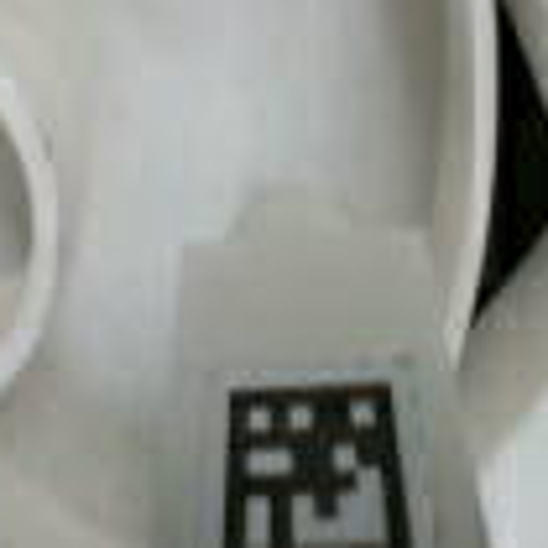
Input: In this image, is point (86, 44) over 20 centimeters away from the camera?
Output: no
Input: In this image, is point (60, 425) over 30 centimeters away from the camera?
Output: no
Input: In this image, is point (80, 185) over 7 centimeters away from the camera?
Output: yes
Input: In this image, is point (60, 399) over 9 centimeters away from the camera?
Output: yes
